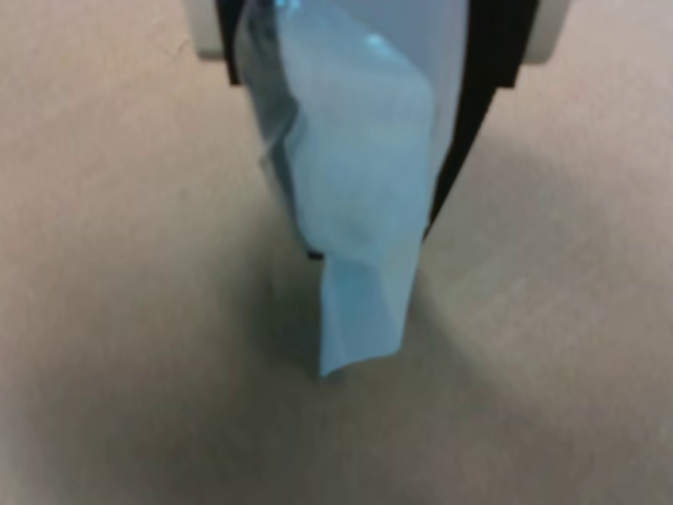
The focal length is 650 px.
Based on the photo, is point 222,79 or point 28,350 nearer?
point 28,350

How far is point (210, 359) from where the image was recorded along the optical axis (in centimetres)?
11.8

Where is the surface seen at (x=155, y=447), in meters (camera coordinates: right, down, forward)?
(-0.031, 0.033, 0.110)

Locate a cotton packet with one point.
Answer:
(353, 188)

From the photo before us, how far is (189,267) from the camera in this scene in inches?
5.07

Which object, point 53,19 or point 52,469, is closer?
point 52,469

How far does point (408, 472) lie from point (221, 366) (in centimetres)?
3.8

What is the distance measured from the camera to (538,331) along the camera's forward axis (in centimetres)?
11.7

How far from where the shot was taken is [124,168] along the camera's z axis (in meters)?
0.144

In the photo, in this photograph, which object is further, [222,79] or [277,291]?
[222,79]

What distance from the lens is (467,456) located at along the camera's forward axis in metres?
0.106

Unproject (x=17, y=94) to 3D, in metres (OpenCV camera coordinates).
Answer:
(-0.078, -0.038, 0.159)

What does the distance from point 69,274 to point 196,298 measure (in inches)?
1.05

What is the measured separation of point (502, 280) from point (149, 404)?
0.222ft

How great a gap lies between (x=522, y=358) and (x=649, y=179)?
4.8 cm

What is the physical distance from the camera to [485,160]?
138mm

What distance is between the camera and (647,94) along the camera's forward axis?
5.67 inches

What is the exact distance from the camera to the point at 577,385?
11.1 centimetres
